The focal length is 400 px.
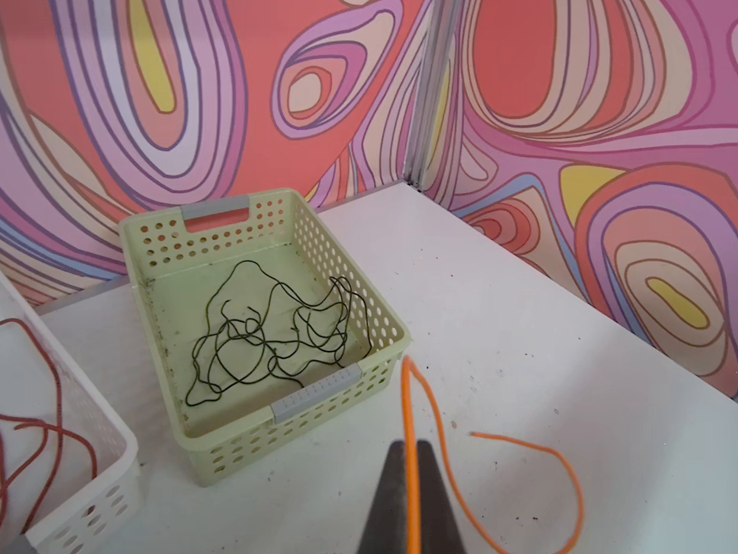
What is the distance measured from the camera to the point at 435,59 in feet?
2.268

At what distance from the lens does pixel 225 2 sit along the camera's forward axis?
0.461 m

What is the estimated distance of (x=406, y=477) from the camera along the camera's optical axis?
8.2cm

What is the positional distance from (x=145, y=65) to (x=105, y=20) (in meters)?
0.050

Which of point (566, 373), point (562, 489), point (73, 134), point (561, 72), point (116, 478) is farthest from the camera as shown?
point (561, 72)

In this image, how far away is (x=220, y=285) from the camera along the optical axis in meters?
0.532

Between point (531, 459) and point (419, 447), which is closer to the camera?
point (419, 447)

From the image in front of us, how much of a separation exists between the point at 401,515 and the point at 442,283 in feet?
1.728

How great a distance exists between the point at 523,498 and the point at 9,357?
1.690ft

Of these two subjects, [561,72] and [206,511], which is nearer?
[206,511]

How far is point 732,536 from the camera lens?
0.370 meters

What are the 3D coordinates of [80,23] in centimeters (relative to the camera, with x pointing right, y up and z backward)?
(-28.0, 23.3, -39.7)

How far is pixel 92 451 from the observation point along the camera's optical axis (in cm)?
36.4

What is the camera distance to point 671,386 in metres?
0.491

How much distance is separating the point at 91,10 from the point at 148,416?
1.218ft

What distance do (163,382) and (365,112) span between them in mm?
514

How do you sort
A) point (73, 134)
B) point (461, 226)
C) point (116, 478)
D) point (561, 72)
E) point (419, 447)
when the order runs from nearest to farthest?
point (419, 447) → point (116, 478) → point (73, 134) → point (561, 72) → point (461, 226)

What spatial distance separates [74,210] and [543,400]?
57.8 cm

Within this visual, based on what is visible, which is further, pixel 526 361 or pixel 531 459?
pixel 526 361

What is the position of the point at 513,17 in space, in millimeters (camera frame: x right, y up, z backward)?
(228, 382, -573)

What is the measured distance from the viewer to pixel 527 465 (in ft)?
1.324

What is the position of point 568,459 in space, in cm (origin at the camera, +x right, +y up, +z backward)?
(21.1, -17.7, -41.1)

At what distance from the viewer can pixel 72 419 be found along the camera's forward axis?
0.386m
